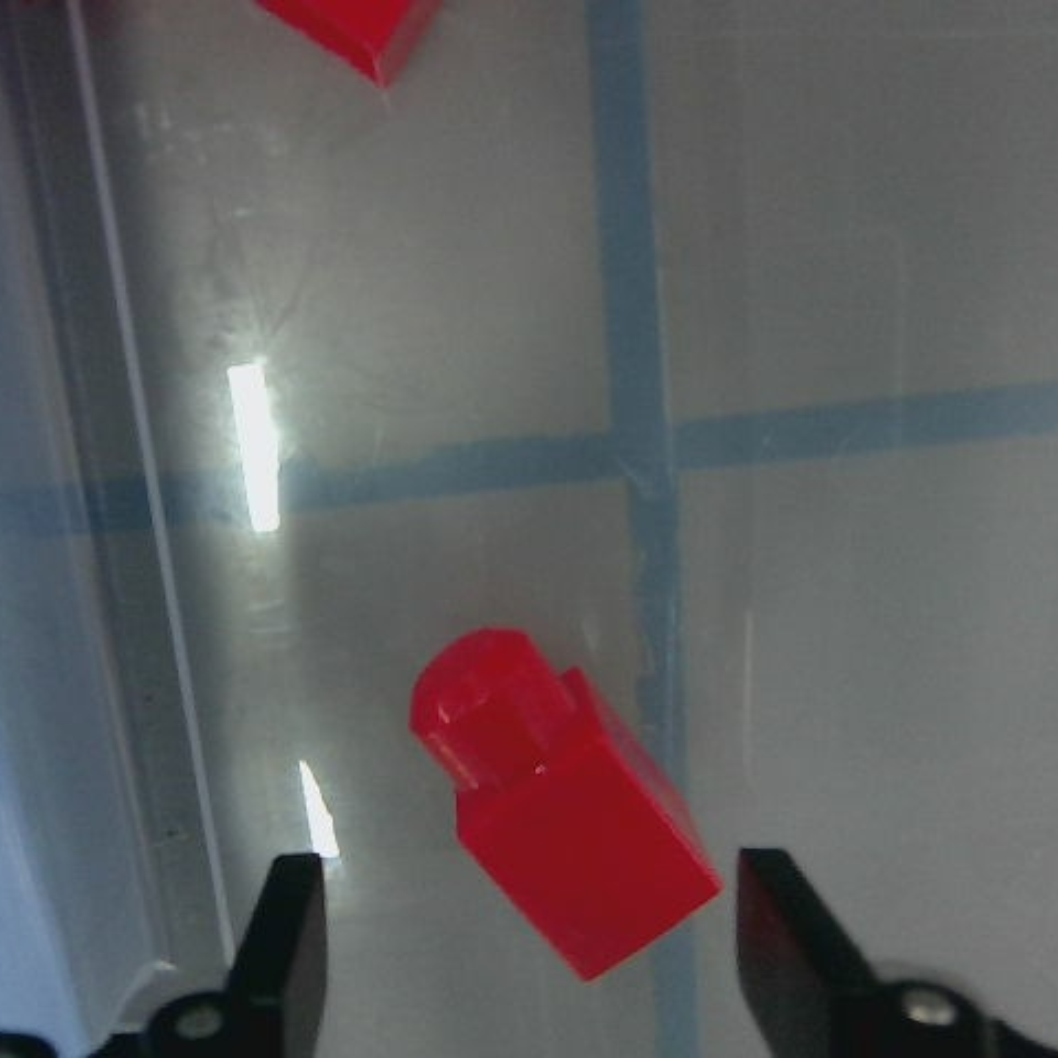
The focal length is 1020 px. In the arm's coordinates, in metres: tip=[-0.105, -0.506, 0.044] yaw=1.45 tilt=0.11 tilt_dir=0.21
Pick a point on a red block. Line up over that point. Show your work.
Red block: pixel (567, 807)
Going straight down, the gripper lands at: (519, 852)
Gap right in the picture ≈ 0.008 m
Gap up in the picture ≈ 0.007 m
Picture right, in the arm's axes = (cos(yaw), sin(yaw)) = (cos(1.45), sin(1.45)) = (0.121, 0.993)
Picture up, in the arm's axes = (-sin(yaw), cos(yaw)) = (-0.993, 0.121)
Move = gap right * picture right + gap up * picture up = 0.008 * (0.121, 0.993) + 0.007 * (-0.993, 0.121) = (-0.006, 0.009) m
Goal = tip + move = (-0.105, -0.506) + (-0.006, 0.009) = (-0.111, -0.497) m
Distance to move = sqrt((-0.006)^2 + 0.009^2) = 0.011 m
Lined up before the move (within 0.02 m)? 0.011 < 0.02, so yes
